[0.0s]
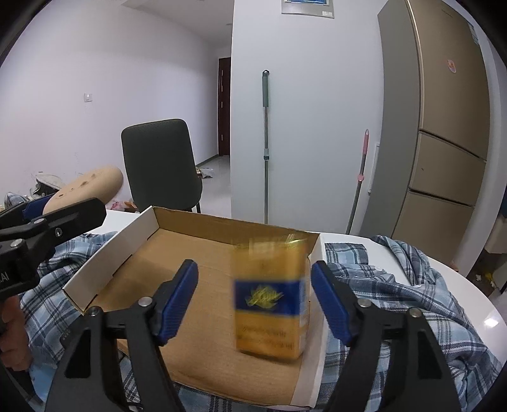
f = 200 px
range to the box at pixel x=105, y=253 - 181mm
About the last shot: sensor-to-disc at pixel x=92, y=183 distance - 99mm
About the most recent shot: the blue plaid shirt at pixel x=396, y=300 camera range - 144mm
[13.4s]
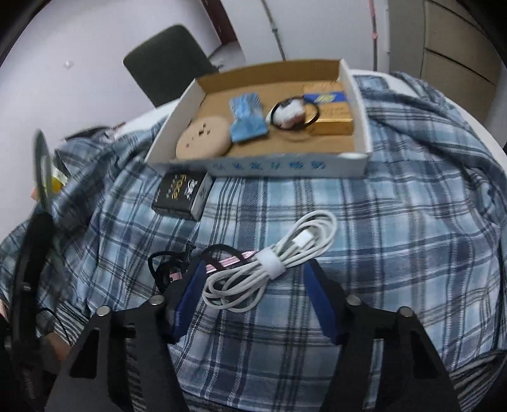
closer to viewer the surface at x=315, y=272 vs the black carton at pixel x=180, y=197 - The surface at x=315, y=272
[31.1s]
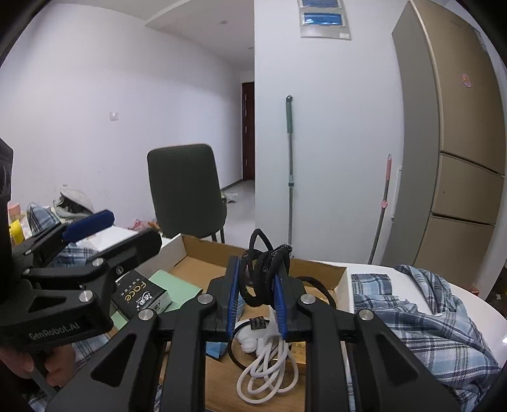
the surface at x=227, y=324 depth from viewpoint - 70mm
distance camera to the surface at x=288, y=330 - 66mm
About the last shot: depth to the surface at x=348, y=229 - 1184mm
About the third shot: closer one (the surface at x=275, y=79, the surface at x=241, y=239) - The surface at x=275, y=79
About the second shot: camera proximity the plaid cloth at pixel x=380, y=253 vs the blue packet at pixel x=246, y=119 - The plaid cloth
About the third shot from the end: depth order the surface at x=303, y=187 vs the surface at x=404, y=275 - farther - The surface at x=303, y=187
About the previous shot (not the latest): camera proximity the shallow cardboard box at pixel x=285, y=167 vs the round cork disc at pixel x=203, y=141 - The shallow cardboard box
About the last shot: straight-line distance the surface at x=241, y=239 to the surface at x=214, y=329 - 1934mm
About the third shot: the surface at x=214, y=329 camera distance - 66mm
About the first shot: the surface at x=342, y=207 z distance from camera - 1230mm
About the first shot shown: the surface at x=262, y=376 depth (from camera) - 114mm
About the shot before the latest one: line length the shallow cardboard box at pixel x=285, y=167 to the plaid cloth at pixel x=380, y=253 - 113mm
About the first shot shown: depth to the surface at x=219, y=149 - 3982mm
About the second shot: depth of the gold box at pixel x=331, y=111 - 180mm
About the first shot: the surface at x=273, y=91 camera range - 1010mm
